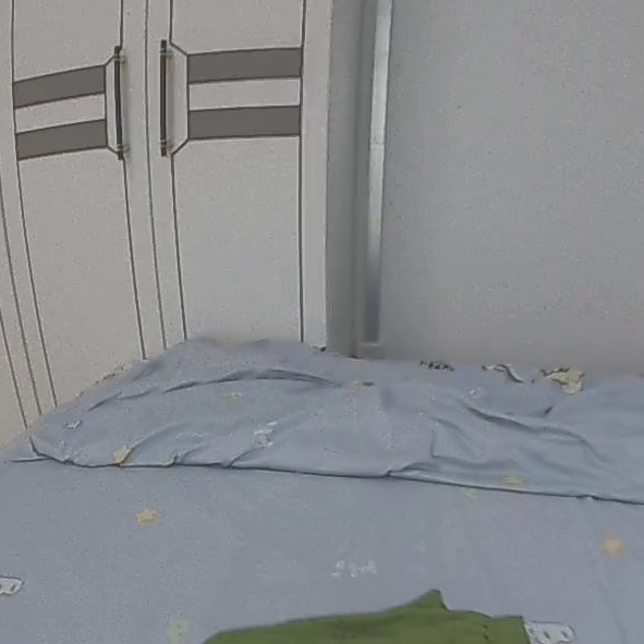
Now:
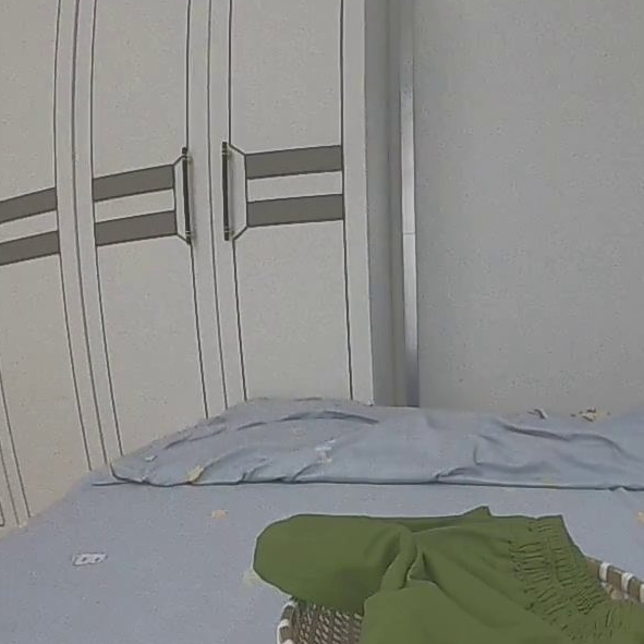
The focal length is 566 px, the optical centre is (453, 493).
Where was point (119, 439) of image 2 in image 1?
[49, 368]
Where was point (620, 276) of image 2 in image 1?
[608, 208]
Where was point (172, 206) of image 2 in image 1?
[103, 114]
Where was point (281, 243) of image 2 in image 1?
[227, 158]
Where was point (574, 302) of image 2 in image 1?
[555, 232]
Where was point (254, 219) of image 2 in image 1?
[196, 131]
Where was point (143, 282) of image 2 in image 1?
[70, 199]
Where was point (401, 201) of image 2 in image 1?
[371, 104]
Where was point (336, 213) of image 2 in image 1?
[291, 126]
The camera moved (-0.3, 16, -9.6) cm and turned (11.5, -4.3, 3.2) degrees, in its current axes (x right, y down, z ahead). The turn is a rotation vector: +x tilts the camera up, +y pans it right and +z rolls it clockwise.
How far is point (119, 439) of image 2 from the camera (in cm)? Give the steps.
Same point in image 1: (49, 368)
Lens distortion: too large to triangulate
Depth by eye ~ 144.4 cm
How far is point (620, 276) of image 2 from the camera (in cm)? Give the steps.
Same point in image 1: (608, 208)
Lens distortion: too large to triangulate
Depth by eye ~ 177.7 cm
